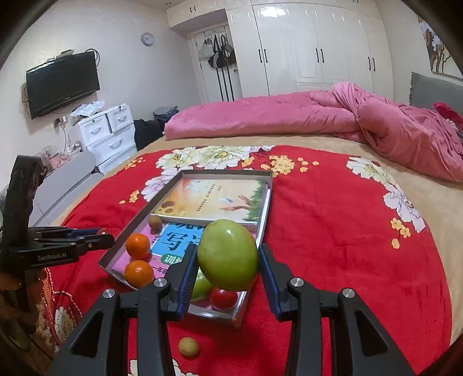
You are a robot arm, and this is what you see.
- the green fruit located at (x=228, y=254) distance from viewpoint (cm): 9.4
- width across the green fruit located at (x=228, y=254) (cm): 3.6
